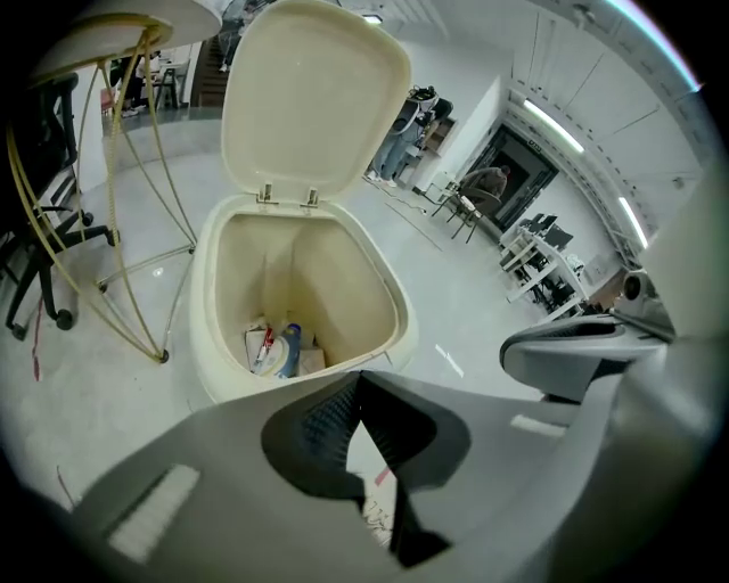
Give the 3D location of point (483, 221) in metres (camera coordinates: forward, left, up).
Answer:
(3.860, -3.331, 1.840)

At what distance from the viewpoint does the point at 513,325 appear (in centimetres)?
131.1

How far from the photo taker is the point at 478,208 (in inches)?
63.36

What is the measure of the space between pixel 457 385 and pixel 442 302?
1.579ft

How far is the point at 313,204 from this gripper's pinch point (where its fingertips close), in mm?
238

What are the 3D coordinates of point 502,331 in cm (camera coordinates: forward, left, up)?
(112.3, -114.7, -34.0)

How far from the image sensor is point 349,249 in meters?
0.26

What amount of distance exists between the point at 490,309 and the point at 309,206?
156.6 centimetres

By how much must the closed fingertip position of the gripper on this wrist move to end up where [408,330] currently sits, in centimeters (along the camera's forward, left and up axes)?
(6.9, -4.5, 0.9)

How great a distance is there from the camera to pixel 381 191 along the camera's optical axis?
1755 mm

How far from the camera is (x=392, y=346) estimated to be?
0.529 ft

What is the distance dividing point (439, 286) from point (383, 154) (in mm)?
1689

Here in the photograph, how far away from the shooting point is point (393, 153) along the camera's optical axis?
5.541 feet

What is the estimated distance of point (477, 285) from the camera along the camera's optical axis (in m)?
1.39

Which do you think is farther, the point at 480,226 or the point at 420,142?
the point at 480,226

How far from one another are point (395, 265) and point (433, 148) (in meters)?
2.38

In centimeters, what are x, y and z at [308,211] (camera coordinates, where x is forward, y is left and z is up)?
(23.8, 7.7, 11.8)

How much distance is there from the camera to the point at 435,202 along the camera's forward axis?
268.0cm

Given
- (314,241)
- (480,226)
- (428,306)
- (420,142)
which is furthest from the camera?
(480,226)

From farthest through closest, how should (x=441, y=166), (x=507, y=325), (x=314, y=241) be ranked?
(x=441, y=166) → (x=507, y=325) → (x=314, y=241)

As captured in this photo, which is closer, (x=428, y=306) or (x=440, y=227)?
(x=428, y=306)

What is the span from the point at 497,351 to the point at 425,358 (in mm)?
692

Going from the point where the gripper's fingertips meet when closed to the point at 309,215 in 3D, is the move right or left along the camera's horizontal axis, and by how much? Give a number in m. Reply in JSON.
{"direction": "left", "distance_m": 0.083}

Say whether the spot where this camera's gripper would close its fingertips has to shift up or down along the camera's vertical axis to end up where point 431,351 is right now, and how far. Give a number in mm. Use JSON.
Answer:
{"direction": "down", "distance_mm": 221}

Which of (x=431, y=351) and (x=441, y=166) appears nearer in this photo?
(x=431, y=351)

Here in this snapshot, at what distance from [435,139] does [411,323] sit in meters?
3.03

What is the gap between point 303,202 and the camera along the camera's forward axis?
0.772 feet
